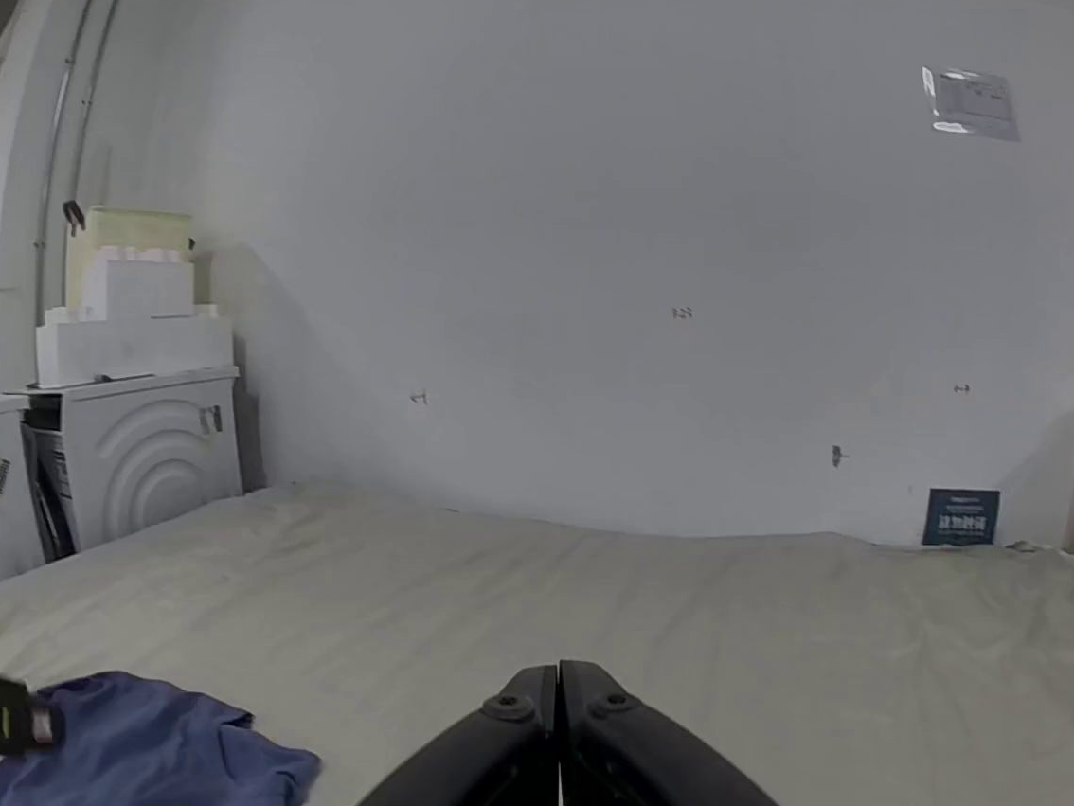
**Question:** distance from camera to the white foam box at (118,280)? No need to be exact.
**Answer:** roughly 100 centimetres

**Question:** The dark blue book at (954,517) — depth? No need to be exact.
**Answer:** roughly 96 centimetres

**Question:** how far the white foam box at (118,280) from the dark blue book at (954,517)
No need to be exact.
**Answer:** roughly 204 centimetres

